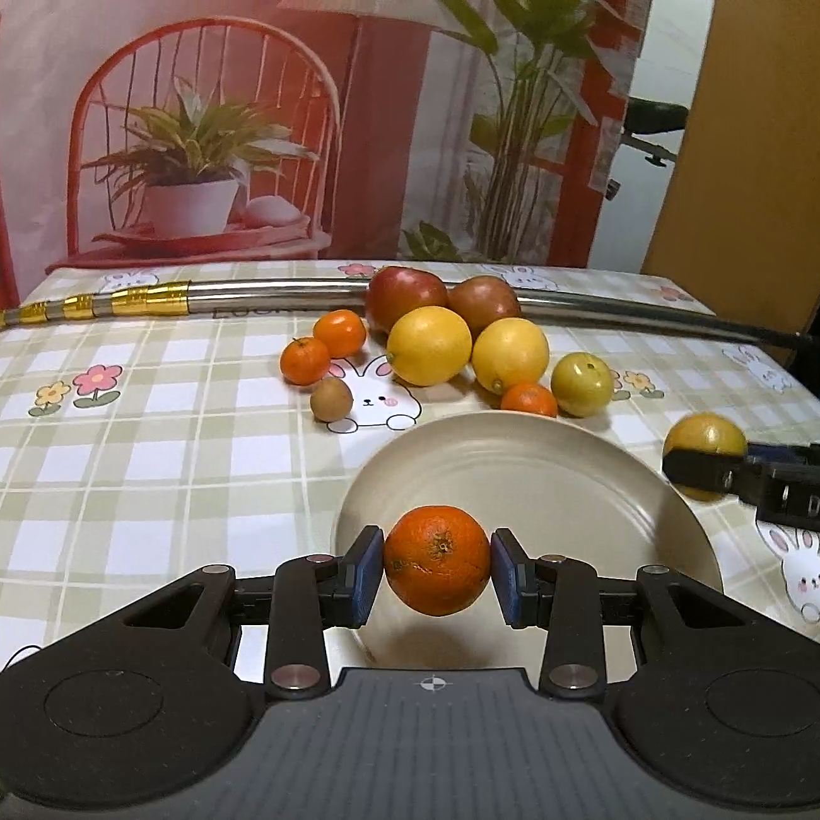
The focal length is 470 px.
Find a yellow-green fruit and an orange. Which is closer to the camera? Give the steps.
Yellow-green fruit: pixel (581, 380), depth ≈ 31.9 cm
Orange: pixel (437, 556), depth ≈ 13.7 cm
Compare the depths: 13.7 < 31.9
Closer to the camera: orange
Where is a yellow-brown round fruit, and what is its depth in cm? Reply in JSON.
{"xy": [703, 431], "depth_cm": 19.0}
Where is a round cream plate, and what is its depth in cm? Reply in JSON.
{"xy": [570, 494], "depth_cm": 26.9}
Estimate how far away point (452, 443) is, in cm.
27.2
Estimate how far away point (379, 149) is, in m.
0.621
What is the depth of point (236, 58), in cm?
45.0
